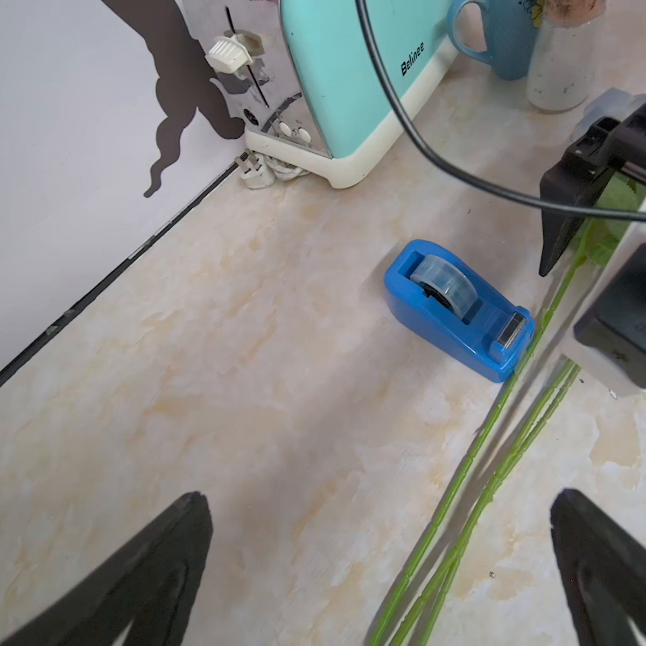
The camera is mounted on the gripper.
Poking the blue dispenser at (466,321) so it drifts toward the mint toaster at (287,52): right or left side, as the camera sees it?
right

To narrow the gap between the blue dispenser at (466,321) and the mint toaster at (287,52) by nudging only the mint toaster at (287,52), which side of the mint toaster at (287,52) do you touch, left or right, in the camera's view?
left

